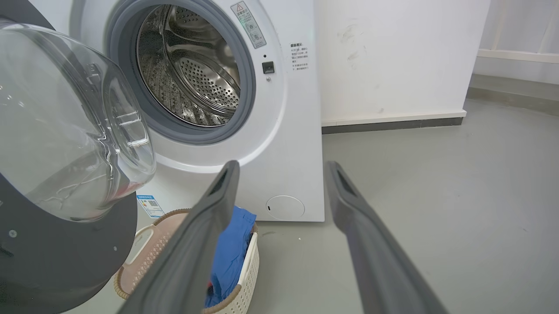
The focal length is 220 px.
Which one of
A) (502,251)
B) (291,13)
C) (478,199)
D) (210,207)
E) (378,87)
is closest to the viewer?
(210,207)

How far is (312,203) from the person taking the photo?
609 mm

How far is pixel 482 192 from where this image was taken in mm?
674

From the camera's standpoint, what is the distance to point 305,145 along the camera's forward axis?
1.639 ft

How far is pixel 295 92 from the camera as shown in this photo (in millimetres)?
432

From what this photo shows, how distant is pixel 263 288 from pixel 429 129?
1.01 m

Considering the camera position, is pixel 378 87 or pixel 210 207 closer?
pixel 210 207

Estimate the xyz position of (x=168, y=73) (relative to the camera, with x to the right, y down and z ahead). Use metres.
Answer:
(-0.415, -0.309, 0.817)

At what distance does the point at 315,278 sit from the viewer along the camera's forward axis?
546mm

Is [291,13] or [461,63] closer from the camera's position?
[291,13]

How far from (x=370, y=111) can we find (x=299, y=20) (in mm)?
790

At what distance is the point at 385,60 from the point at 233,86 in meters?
0.64

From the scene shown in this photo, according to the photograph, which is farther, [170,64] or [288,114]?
[170,64]

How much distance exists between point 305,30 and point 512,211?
0.78m

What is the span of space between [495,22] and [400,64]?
726mm

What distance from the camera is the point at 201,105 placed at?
867mm

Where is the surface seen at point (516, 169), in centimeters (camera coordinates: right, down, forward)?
(85.1, 5.2, 72.5)

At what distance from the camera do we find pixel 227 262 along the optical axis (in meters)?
0.45

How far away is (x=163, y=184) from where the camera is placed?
2.128 ft

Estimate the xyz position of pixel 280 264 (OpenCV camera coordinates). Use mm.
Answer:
(8, 302, 592)

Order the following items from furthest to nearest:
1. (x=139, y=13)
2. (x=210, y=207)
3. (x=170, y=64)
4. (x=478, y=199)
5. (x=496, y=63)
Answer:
(x=496, y=63) → (x=170, y=64) → (x=478, y=199) → (x=139, y=13) → (x=210, y=207)

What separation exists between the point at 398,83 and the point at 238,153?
80.7cm

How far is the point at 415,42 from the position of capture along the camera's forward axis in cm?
85.0
